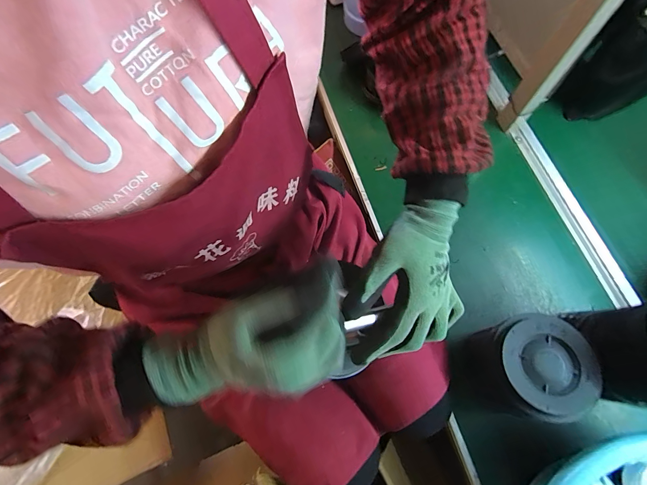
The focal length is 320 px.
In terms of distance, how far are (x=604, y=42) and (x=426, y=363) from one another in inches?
24.77

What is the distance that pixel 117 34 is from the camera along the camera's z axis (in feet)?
0.53

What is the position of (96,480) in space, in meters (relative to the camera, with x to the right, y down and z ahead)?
(-0.321, 0.336, 0.461)

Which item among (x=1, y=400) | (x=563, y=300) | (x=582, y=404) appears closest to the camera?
(x=1, y=400)

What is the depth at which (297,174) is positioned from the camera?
1.132 feet

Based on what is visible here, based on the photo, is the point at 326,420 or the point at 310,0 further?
the point at 326,420

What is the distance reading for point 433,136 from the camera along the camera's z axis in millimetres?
304

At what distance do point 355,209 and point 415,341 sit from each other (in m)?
0.29

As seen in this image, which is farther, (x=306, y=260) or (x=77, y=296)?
(x=77, y=296)

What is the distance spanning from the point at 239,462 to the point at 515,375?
1.830 ft

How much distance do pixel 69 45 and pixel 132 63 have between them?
29mm

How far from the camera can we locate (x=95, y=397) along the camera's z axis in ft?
0.73

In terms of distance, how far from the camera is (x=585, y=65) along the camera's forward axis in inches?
23.74

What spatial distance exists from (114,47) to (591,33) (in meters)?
0.60

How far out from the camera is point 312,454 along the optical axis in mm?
388

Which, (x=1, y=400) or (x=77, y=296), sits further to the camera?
(x=77, y=296)

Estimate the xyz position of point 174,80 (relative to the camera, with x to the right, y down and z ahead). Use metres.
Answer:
(-0.085, -0.092, 0.185)

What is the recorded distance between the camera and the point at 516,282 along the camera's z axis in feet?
1.82

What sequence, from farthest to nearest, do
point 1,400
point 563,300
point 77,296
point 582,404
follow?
1. point 77,296
2. point 563,300
3. point 582,404
4. point 1,400

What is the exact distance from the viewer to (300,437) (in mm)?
395

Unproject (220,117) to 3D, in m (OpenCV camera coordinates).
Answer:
(-0.066, -0.080, 0.208)

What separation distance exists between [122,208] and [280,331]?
12.6cm

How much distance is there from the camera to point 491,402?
18.66 inches
